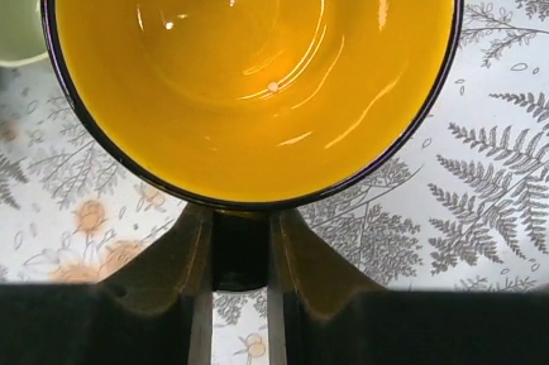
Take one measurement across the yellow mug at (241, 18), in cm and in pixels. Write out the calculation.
True span ≈ 8.8 cm
Endpoints: (43, 18), (461, 18)
Span in the image = 461 - 43 = 418 px
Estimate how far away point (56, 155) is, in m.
0.33
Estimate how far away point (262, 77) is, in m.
0.15
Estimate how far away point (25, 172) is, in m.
0.33
